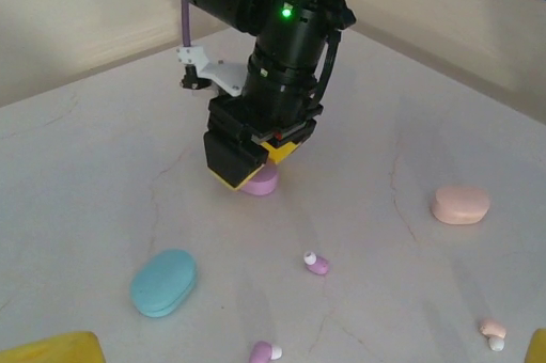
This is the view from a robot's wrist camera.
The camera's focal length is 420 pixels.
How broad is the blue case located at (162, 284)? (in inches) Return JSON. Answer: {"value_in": 2.3}
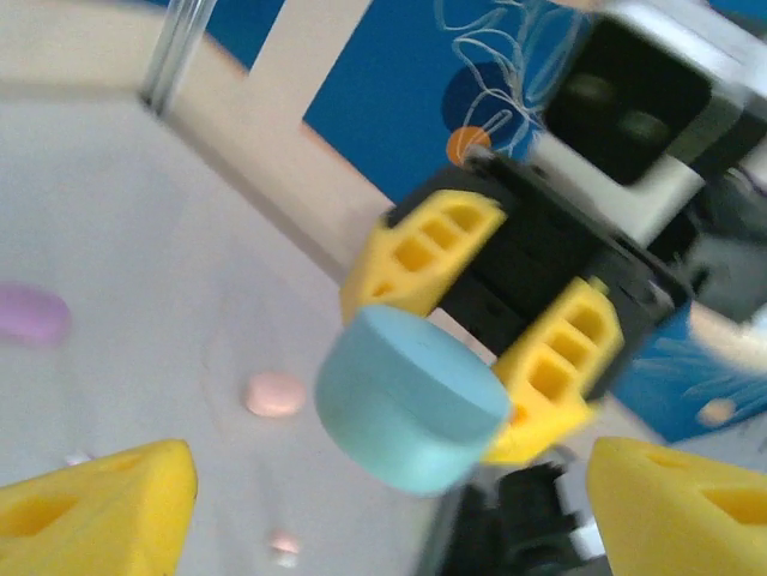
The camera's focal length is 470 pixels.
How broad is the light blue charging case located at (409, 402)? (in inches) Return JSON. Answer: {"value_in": 1.4}
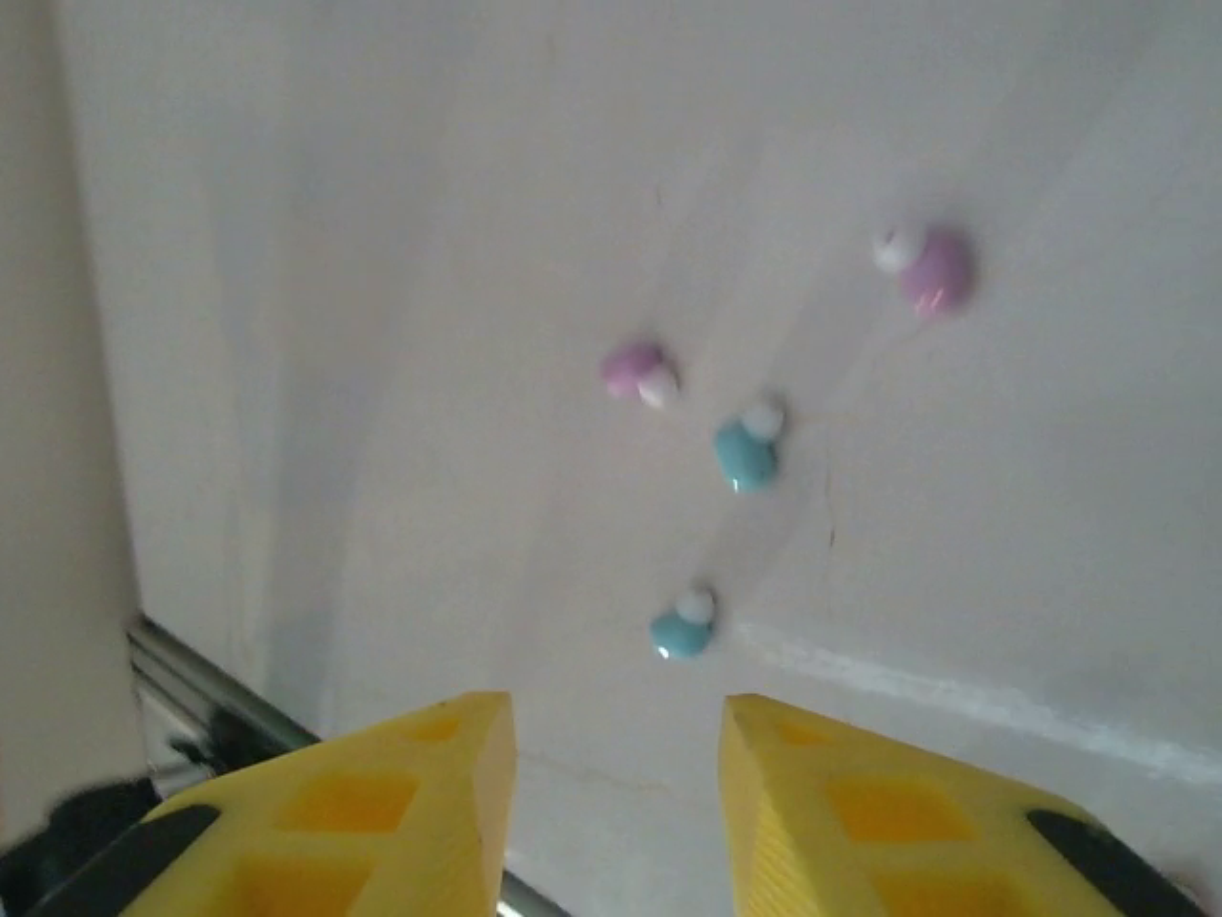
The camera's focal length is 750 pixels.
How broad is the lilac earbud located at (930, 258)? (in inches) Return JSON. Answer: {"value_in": 0.9}
